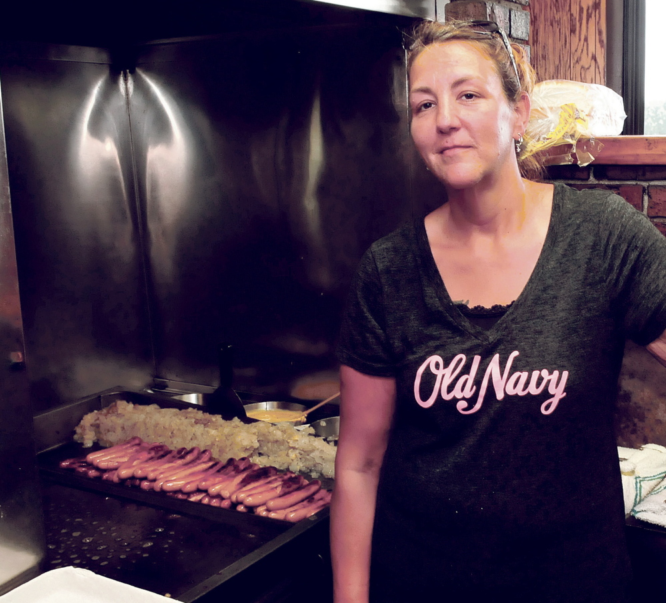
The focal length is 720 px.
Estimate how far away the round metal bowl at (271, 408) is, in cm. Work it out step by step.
Edges: (245, 412), (305, 409)
Actual size ≈ 25.1 cm
Apparent size = √((305 - 245)² + (412 - 409)²) = 60 px
Depth = focal length · actual size / apparent size = 720 · 25.1 / 60 = 301.2 cm
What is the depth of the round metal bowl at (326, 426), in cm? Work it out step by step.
Edges: (310, 425), (339, 425)
Actual size ≈ 11.2 cm
Apparent size = 339 - 310 = 29 px
Depth = focal length · actual size / apparent size = 720 · 11.2 / 29 = 278.1 cm
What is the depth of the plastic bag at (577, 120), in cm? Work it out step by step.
Edges: (528, 123), (623, 122)
Actual size ≈ 31.0 cm
Apparent size = √((623 - 528)² + (123 - 122)²) = 95 px
Depth = focal length · actual size / apparent size = 720 · 31.0 / 95 = 234.9 cm
